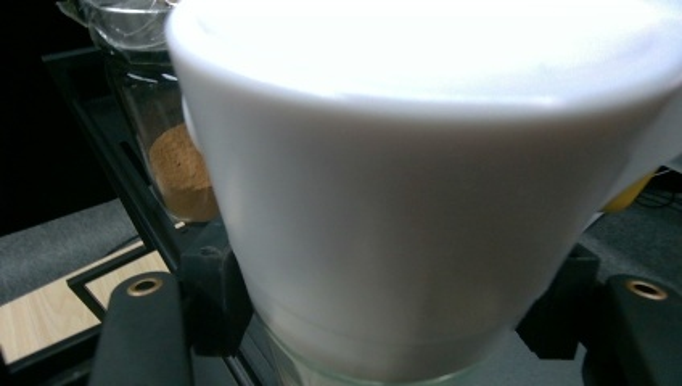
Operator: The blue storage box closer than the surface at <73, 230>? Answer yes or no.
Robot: not in frame
